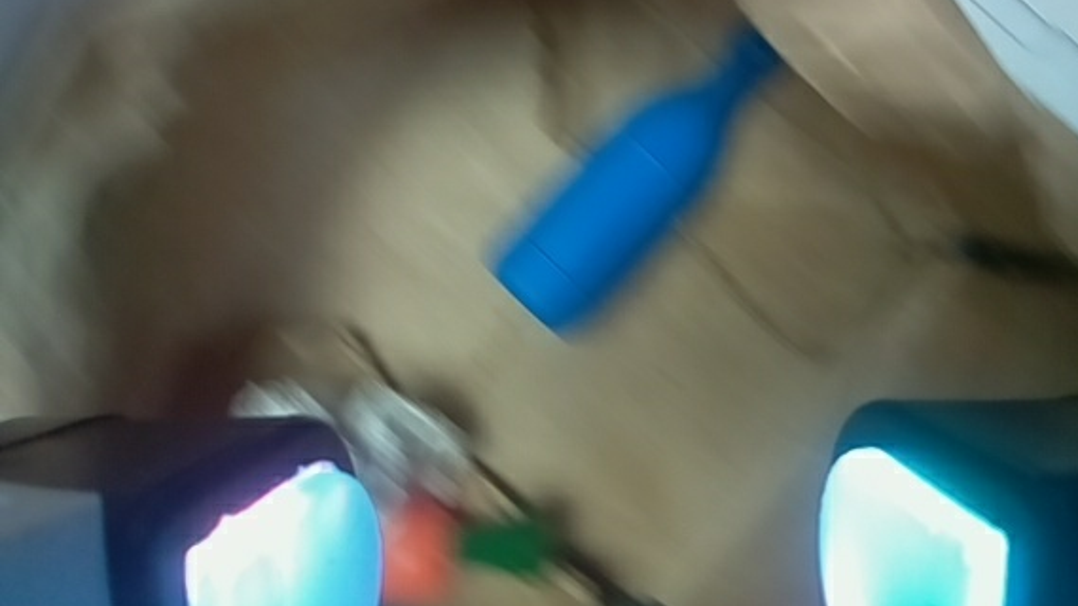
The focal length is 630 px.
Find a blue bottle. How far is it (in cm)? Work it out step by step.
Location: (650, 169)
Opposite edges: (607, 139), (686, 209)
Span in the image = √((686 - 607)² + (209 - 139)²) = 106 px
Physical span ≈ 3.1 cm
Distance from the camera = focal length × physical span / span in the image = 630 × 3.1 / 106 = 18.4 cm
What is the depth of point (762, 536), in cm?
20.3
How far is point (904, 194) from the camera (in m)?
0.200
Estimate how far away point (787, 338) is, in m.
0.203
